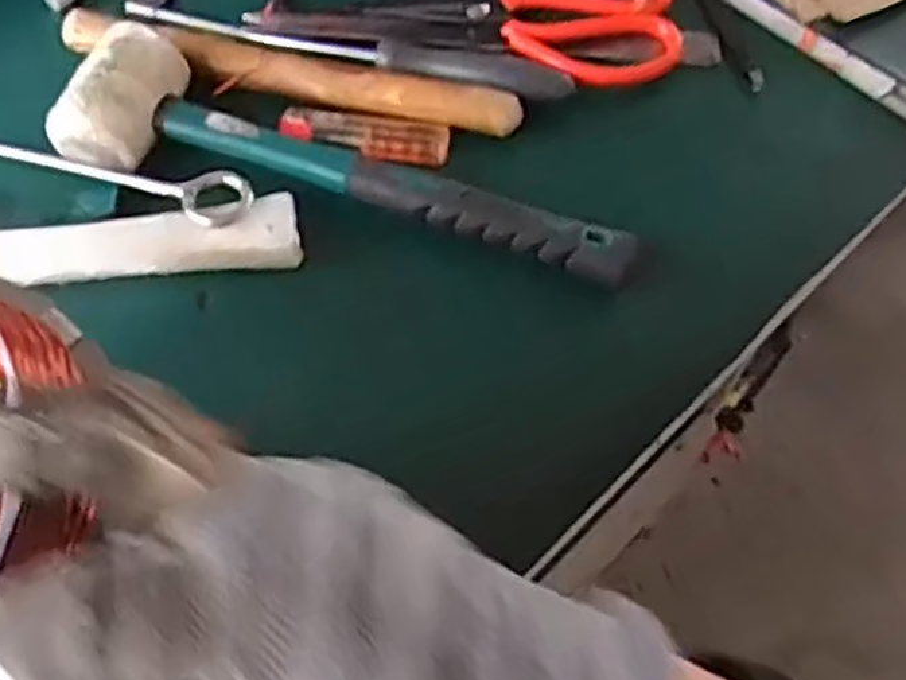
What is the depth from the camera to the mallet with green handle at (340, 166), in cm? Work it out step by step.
Opposite edges: (70, 83), (638, 254)
Real size parallel to the image plane: about 28.8 cm
Size in pixels = sqrt((638 - 70)^2 + (254 - 83)^2) = 593 px
Focal length: about 960 px
Distance from the camera = focal length * real size / size in pixels = 960 * 28.8 / 593 = 46.6 cm
